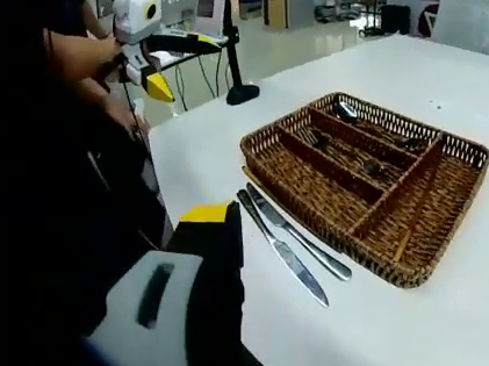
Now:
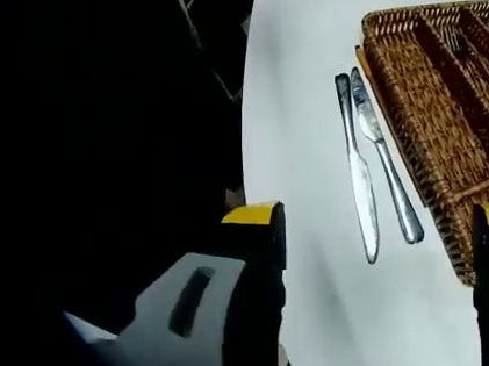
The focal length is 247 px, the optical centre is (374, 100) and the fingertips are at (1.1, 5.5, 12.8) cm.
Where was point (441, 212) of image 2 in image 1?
[350, 247]
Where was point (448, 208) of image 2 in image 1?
[350, 239]
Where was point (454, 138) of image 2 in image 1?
[337, 202]
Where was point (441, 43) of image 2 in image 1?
[303, 142]
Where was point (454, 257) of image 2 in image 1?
[381, 272]
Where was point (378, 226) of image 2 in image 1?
[316, 280]
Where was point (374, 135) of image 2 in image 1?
[280, 222]
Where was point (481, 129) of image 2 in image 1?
[353, 186]
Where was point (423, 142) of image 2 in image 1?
[316, 212]
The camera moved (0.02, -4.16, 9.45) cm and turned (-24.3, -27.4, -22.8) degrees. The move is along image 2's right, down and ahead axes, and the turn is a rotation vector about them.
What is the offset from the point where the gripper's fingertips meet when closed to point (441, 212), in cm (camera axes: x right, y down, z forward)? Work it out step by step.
In image 1: (350, 247)
Lens distortion: too large to triangulate
Depth ≈ 19.7 cm
Right of the camera ≈ 6.0 cm
Down from the camera ≈ 9.9 cm
Offset = (right, down, depth) - fingertips = (6.0, 9.9, 19.7) - (1.1, 5.5, 12.8) = (4.9, 4.4, 6.9) cm
Is that point where the fingertips would close? no
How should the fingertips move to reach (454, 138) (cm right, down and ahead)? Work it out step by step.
In image 1: (337, 202)
Lens distortion: too large to triangulate
Depth ≈ 26.2 cm
Right of the camera ≈ 9.0 cm
Down from the camera ≈ 4.3 cm
Offset = (right, down, depth) - fingertips = (9.0, 4.3, 26.2) - (1.1, 5.5, 12.8) = (7.9, -1.2, 13.4) cm
Is that point where the fingertips would close? no
